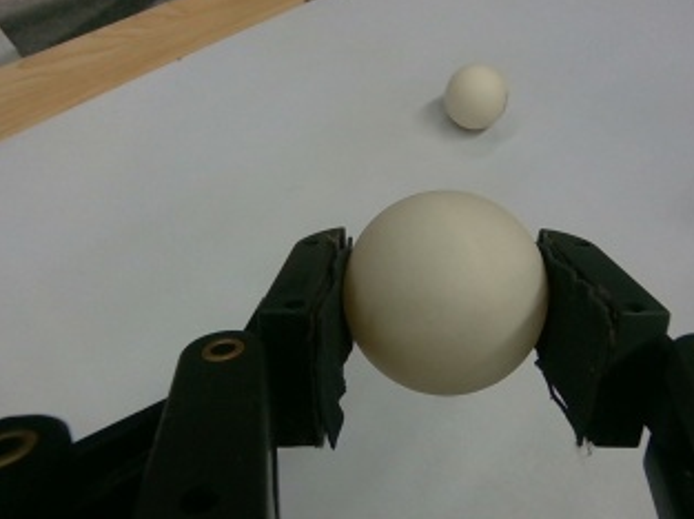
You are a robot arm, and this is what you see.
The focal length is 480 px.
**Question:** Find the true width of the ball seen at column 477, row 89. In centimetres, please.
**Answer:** About 3.8 cm

